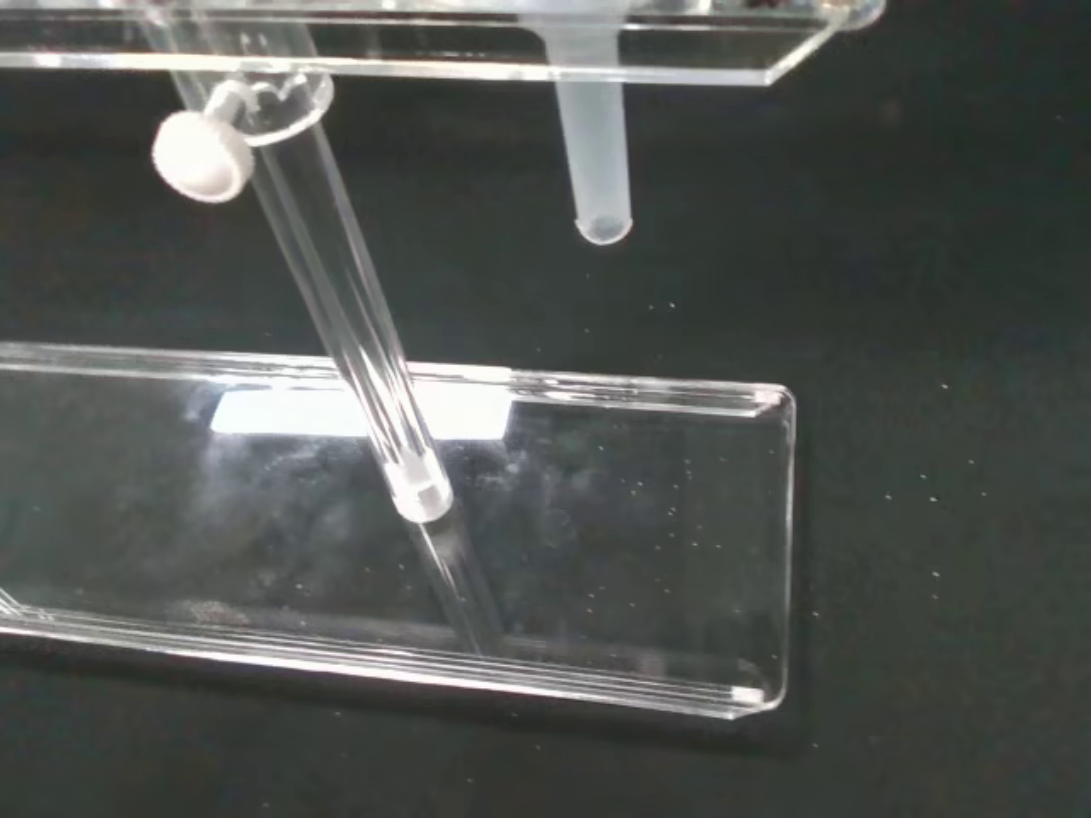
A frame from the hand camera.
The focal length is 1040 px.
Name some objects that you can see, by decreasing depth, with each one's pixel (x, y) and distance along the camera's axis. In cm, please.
clear acrylic rack: [362, 510]; 29.1 cm
clear plastic tube: [297, 181]; 18.5 cm
translucent white test tube: [592, 111]; 17.1 cm
white round cap: [203, 157]; 15.7 cm

